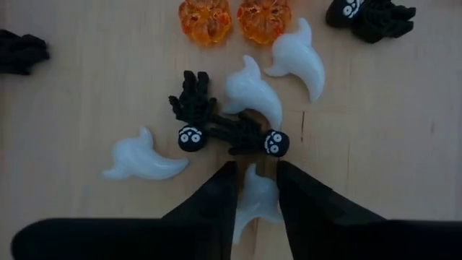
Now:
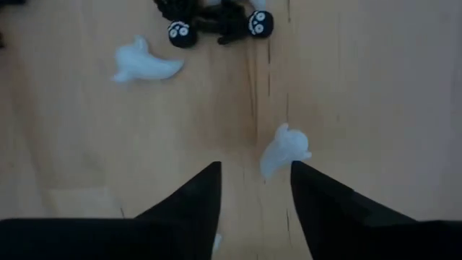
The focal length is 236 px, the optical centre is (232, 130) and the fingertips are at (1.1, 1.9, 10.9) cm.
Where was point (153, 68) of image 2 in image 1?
[153, 167]
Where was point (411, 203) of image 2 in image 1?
out of view
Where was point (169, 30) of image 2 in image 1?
[180, 134]
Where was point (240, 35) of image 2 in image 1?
[253, 150]
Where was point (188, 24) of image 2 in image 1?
[201, 131]
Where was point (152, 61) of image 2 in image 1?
[153, 160]
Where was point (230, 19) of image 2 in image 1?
[246, 133]
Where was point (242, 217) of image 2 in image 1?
out of view
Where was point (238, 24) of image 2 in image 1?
[253, 140]
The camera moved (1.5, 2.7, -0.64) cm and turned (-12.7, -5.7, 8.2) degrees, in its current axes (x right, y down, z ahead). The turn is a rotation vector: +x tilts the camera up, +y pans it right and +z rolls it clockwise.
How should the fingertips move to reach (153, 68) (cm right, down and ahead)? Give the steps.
Same point in image 1: (153, 167)
Lens distortion: small
Without the rotation = (153, 167) rotated by (12.7, 5.7, -8.2) degrees = (181, 123)
Shift in y = 123 - 68 = 55 px
Pixels from centre = 123 - 130 = -7 px
Depth = (focal length * move down - pixels from centre * move ahead) / shift = (236 * 2.7 - (-7) * (-0.64)) / 55 = (637.2 - 4.48) / 55 = 632.72 / 55 = 11.5 cm
Right of the camera = (x - centre x) * depth / focal length = (153 - 232) * 11.5 / 236 = -3.8 cm
Down from the camera = (y - centre y) * depth / focal length = (68 - 130) * 11.5 / 236 = -3.0 cm
Offset = (right, down, depth) - fingertips = (-3.8, -3.0, 11.5) - (1.1, 1.9, 10.9) = (-4.9, -4.9, 0.6) cm
Would the fingertips close on that exact spot? no
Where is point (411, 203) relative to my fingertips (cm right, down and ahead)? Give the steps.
Same point in image 1: out of view, so can't triangulate
Depth by eye ~ 12.3 cm
Right of the camera ~ 9.5 cm
Down from the camera ~ 3.8 cm
Offset = (right, down, depth) - fingertips = (9.5, 3.8, 12.3) - (1.1, 1.9, 10.9) = (8.4, 1.9, 1.4) cm
Would the fingertips close on that exact spot? no
